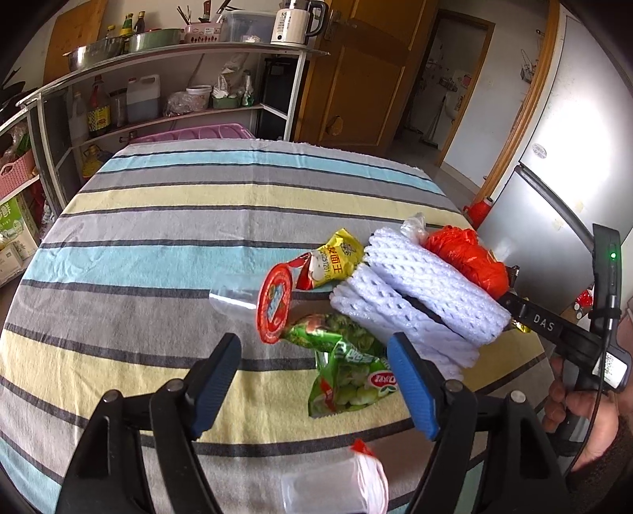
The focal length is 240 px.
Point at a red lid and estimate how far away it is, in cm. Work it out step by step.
Position in the image: (273, 302)
Endpoints: (269, 343), (278, 264)
Size in pixels = √((278 − 269)² + (343 − 264)²) = 80 px
Actual size ≈ 4.5 cm
Depth = focal length × actual size / size in pixels = 240 × 4.5 / 80 = 13.5 cm
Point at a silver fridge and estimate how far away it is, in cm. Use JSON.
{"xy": [519, 220], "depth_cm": 59.1}
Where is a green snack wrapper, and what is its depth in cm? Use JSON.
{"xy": [352, 380], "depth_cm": 12.5}
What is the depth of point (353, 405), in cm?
12.5
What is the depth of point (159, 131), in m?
0.815
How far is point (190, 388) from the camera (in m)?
0.069
